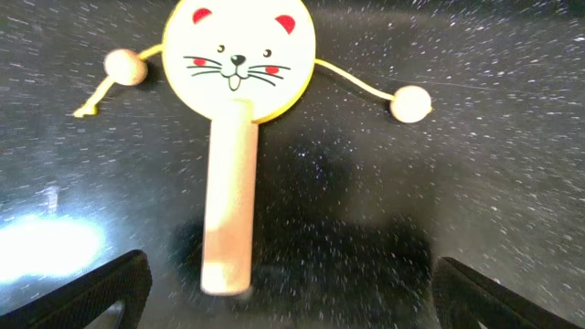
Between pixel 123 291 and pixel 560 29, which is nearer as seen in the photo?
pixel 123 291

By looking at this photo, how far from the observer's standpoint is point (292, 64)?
102 mm

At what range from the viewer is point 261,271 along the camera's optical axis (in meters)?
0.110

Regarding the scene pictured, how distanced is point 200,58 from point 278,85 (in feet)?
0.095

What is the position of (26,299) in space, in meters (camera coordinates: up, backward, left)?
(-0.051, -0.115, 0.102)

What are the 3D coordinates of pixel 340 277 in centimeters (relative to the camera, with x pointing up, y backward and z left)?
(-4.0, -10.9, -1.8)

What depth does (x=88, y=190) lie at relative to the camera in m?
0.115

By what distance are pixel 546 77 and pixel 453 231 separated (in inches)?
2.53

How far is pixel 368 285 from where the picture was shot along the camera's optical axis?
108 millimetres

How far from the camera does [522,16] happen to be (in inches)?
4.19

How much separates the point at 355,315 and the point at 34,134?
142mm

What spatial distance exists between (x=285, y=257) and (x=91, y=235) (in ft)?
0.246

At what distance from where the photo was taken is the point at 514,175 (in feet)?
0.348

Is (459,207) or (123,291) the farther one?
(459,207)

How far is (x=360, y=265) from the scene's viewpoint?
0.108 m

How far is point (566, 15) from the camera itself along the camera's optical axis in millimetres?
106

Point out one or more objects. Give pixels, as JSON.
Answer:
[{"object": "rattle", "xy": [239, 64]}]
